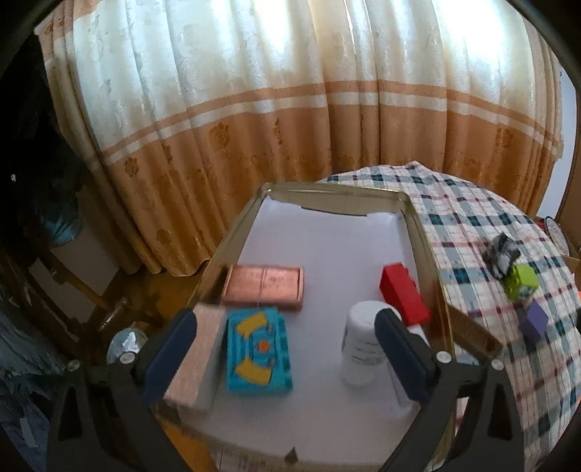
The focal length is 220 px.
nearer the camera? the cup at (363, 343) or the spot at (269, 411)
A) the spot at (269, 411)
B) the cup at (363, 343)
Answer: B
what is distance of the teal box at (259, 352) to the camera
A) 5.4 inches
B) 8.4 inches
Answer: A
What distance separates the spot at (155, 125) from the camera?
A) 21.1 inches
B) 8.5 inches
C) 13.4 inches
D) 5.4 inches
Answer: A
Compare the depth of the tray at (426, 248) and the spot at (283, 368); which is closer to the camera?
A) the spot at (283, 368)
B) the tray at (426, 248)
Answer: A
I want to know how far the spot at (342, 149) is from the camera.
A) 46.6 inches
B) 21.3 inches
C) 9.8 inches
Answer: B
I want to know how far the spot at (314, 228) is from the camera.
A) 10.8 inches
B) 16.4 inches
C) 7.1 inches
D) 4.7 inches
Answer: A
